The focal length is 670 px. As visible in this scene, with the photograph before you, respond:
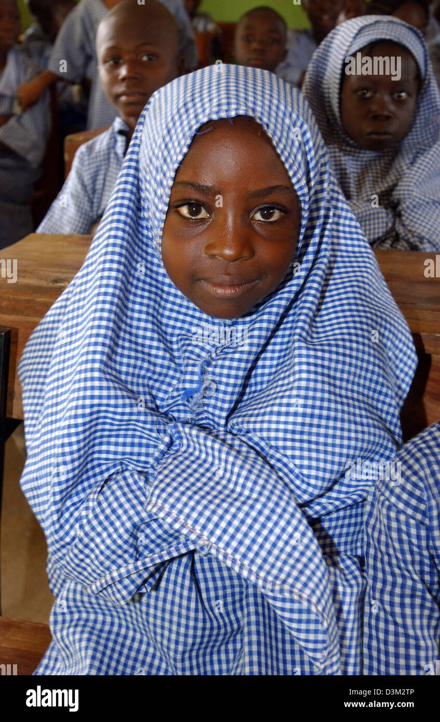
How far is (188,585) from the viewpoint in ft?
2.40

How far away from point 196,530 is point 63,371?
24 cm

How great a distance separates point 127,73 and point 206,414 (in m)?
1.01

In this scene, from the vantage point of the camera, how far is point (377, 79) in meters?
1.39

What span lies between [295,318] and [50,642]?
0.53 metres

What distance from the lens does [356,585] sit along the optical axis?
2.31 feet

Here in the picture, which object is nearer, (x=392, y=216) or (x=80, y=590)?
(x=80, y=590)

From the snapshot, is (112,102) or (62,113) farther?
(62,113)

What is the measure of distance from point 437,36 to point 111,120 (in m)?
1.38

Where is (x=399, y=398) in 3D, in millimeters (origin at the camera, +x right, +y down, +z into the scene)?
(214, 44, 804)

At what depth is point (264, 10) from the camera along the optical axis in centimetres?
252

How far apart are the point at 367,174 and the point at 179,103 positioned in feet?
2.97

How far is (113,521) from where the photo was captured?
708 mm

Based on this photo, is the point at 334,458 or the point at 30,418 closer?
the point at 334,458

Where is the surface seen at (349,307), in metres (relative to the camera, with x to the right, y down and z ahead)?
(0.15, -0.06, 0.78)

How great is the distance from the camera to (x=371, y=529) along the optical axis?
713 mm

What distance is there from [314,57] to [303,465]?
120cm

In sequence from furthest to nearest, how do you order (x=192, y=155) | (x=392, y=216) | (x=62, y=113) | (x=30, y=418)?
(x=62, y=113) → (x=392, y=216) → (x=30, y=418) → (x=192, y=155)

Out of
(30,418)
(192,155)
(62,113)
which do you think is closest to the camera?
(192,155)

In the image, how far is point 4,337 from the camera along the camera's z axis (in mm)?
911

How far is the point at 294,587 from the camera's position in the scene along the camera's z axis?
63 cm

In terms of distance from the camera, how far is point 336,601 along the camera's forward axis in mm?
694

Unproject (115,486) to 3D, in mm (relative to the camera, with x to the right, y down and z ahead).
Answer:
(-113, 135, 726)
